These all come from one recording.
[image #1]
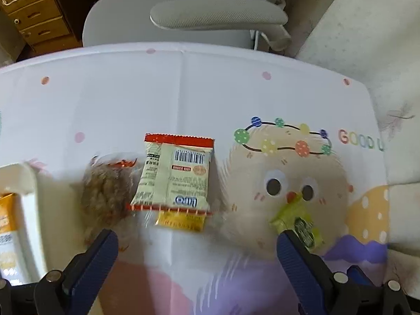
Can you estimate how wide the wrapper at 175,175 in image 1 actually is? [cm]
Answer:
5.8cm
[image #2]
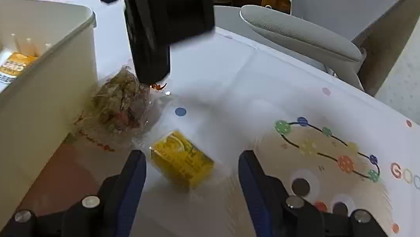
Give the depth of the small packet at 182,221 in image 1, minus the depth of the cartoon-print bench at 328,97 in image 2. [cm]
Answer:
-6.9cm
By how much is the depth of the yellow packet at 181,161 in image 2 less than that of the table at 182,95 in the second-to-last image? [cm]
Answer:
6.0cm
